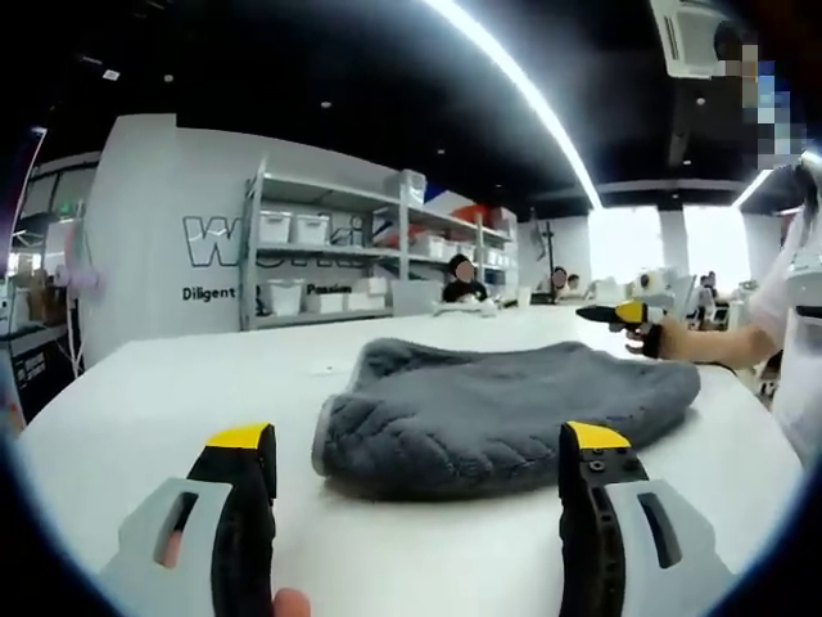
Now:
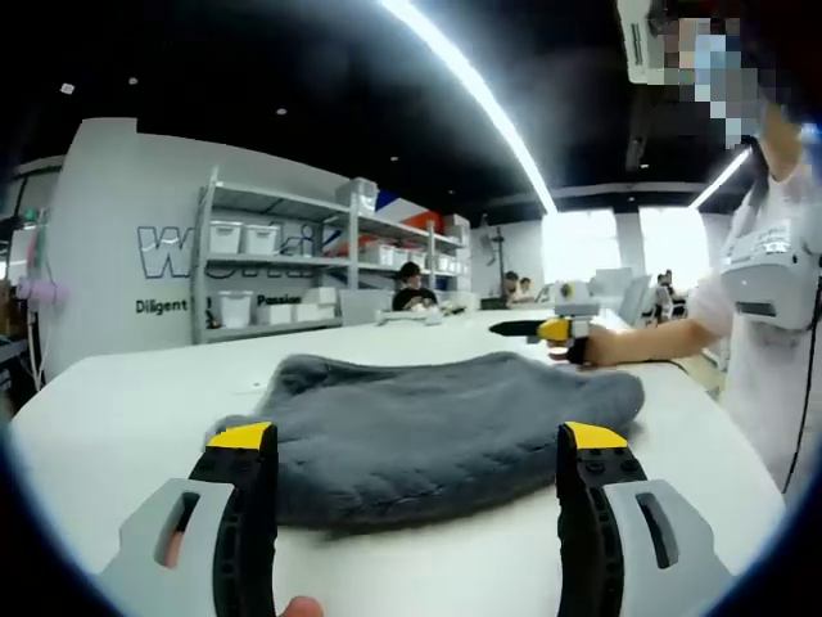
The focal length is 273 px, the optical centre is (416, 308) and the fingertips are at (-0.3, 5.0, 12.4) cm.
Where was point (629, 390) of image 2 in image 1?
[686, 380]
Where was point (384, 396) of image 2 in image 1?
[465, 380]
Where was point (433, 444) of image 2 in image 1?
[513, 424]
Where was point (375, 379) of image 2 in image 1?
[456, 364]
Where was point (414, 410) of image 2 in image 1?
[493, 393]
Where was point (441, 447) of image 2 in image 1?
[519, 428]
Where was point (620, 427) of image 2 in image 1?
[677, 413]
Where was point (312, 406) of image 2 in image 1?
[399, 388]
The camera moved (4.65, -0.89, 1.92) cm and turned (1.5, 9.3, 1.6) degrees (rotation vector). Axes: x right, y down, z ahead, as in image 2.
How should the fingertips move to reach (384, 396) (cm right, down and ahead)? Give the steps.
Match in image 1: (465, 380)
Lens distortion: too large to triangulate
Depth ~ 26.2 cm
Right of the camera ~ -3.1 cm
Down from the camera ~ 8.8 cm
From the fingertips = (right, down, depth) - fingertips = (-3.1, 8.8, 26.2) - (-0.3, 5.0, 12.4) = (-2.8, 3.8, 13.8) cm
Between the fingers? no
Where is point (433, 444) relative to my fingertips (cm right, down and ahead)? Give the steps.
Match in image 1: (513, 424)
Lens distortion: too large to triangulate
Depth ~ 16.3 cm
Right of the camera ~ 1.1 cm
Down from the camera ~ 8.9 cm
From the fingertips = (right, down, depth) - fingertips = (1.1, 8.9, 16.3) - (-0.3, 5.0, 12.4) = (1.4, 3.9, 3.9) cm
Between the fingers? no
